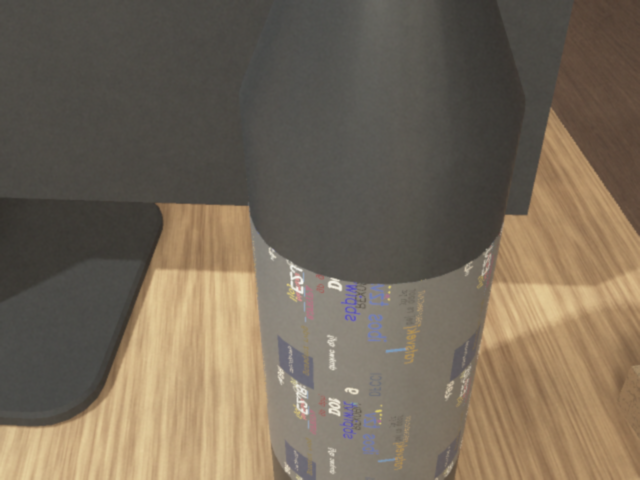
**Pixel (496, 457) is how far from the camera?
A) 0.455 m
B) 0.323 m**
B

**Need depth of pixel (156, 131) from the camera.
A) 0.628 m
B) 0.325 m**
B

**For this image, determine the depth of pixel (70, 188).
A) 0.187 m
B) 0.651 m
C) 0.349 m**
C

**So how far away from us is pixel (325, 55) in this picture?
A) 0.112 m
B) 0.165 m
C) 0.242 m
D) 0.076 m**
B

